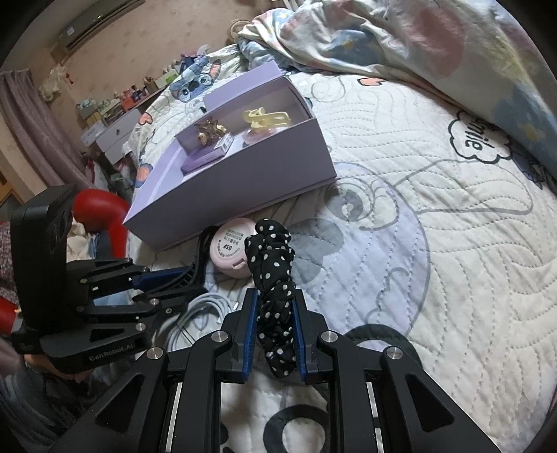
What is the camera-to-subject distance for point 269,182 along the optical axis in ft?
0.567

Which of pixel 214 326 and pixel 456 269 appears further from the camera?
pixel 214 326

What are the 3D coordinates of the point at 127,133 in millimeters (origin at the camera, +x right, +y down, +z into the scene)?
(-1070, -683, 1158)

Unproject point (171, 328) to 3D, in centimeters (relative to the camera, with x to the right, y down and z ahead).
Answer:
(-9.2, 8.7, 15.4)

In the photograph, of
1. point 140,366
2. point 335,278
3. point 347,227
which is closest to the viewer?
point 140,366

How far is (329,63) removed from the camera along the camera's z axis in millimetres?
363

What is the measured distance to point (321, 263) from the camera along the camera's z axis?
0.149 m

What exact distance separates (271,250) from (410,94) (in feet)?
0.985

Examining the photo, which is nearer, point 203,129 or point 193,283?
point 193,283

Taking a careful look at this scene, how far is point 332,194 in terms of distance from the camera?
0.179 meters

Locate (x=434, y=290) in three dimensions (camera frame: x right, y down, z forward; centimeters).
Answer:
(10.1, 4.0, 10.8)

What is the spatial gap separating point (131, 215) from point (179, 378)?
0.695 feet

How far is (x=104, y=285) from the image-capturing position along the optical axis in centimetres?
13.6

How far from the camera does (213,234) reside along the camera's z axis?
7.61 inches

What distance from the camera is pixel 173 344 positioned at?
14.3 centimetres

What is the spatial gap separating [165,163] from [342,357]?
1.120 feet

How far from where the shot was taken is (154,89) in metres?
1.285

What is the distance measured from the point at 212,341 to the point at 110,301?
0.963ft

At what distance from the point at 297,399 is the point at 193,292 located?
11.3 centimetres

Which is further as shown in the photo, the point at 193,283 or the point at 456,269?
the point at 193,283

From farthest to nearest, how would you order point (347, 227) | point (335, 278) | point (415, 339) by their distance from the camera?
point (347, 227) → point (335, 278) → point (415, 339)

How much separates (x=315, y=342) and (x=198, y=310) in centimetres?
12.1

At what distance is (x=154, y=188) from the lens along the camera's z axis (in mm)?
259
